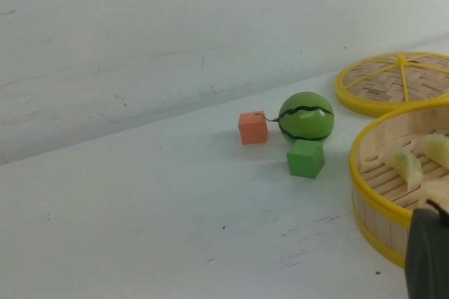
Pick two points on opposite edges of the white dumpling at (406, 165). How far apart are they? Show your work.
Real span: about 2.5 cm
Endpoints: (398, 173), (416, 157)
Span in pixels = sqrt((416 - 398)^2 + (173 - 157)^2) = 24 px
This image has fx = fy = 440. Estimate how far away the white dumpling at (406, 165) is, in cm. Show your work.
Depth = focal length * real span / span in pixels = 440 * 2.5 / 24 = 45.8 cm
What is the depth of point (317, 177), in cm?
53.9
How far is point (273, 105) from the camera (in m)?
0.732
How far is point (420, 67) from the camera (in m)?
0.687
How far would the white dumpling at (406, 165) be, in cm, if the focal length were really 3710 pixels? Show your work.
Depth = focal length * real span / span in pixels = 3710 * 2.5 / 24 = 386.5 cm
